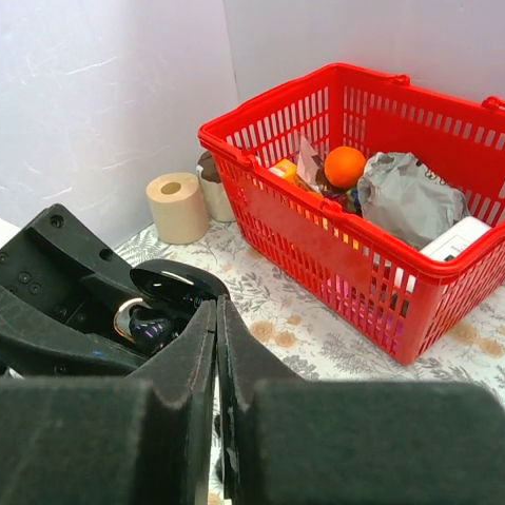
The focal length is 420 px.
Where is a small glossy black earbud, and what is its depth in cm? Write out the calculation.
Location: (151, 328)
Edge pixels: (134, 341), (163, 312)
Apparent size = sqrt((163 - 134)**2 + (341 - 312)**2) = 41 px
Actual size ~ 1.8 cm
Distance from the camera = focal length * actual size / apparent size = 420 * 1.8 / 41 = 18.4 cm
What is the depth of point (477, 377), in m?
0.540
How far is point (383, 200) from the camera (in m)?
0.615
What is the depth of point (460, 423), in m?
0.032
